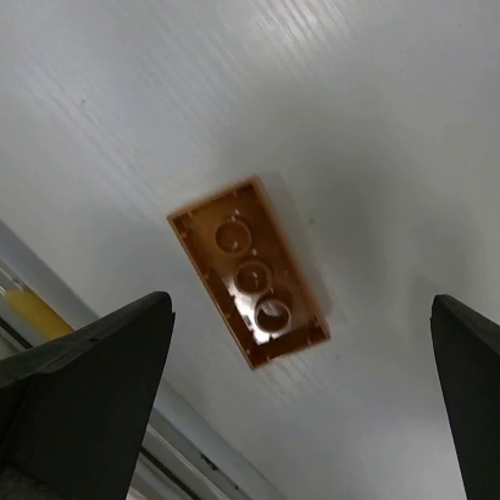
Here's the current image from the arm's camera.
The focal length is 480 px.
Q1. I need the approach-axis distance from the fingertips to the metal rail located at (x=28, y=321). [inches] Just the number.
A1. 0.4

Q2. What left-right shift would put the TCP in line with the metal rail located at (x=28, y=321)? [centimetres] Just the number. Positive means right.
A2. -10.4

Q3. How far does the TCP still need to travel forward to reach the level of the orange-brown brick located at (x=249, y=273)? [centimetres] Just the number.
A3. 1.7

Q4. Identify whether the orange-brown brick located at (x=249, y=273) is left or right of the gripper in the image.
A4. left

